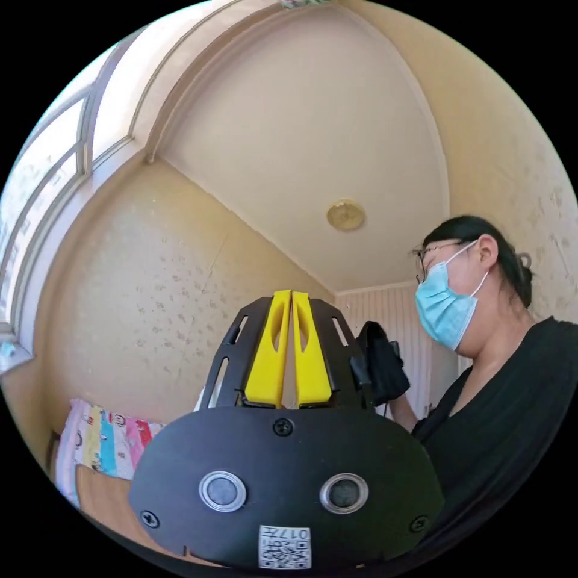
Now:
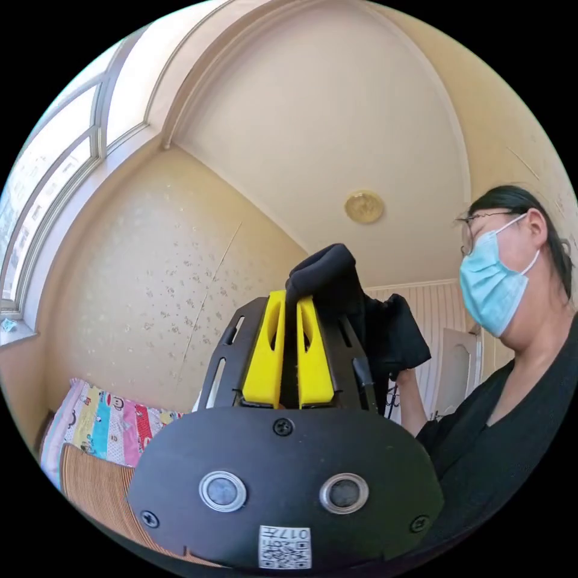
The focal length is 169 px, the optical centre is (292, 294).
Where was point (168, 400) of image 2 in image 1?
[167, 413]
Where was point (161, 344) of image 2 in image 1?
[156, 360]
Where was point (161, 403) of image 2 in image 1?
[161, 417]
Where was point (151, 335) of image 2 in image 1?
[145, 351]
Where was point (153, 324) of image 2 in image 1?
[147, 340]
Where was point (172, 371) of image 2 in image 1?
[169, 386]
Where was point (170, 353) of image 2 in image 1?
[166, 369]
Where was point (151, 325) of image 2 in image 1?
[144, 342]
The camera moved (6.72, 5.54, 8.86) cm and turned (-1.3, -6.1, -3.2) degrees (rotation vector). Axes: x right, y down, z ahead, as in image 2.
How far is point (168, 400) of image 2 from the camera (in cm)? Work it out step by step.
Match in image 1: (167, 413)
Lens distortion: too large to triangulate
Depth by eye ≈ 130.8 cm
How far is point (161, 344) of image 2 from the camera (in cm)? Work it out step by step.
Match in image 1: (156, 360)
Lens distortion: too large to triangulate
Depth by eye ≈ 138.7 cm
